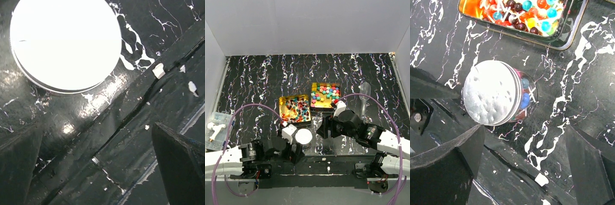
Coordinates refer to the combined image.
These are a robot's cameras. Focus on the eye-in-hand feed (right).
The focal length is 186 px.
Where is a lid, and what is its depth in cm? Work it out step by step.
Position in the image: (490, 93)
Edge pixels: (490, 124), (493, 60)
Size in pixels = sqrt((493 - 490)**2 + (124 - 60)**2) = 64 px
True size ~ 7.9 cm
Distance = focal length * true size / size in pixels = 186 * 7.9 / 64 = 23.0 cm
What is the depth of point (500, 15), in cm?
28.6
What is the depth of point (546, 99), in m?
0.27
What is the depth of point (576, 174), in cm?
11.7
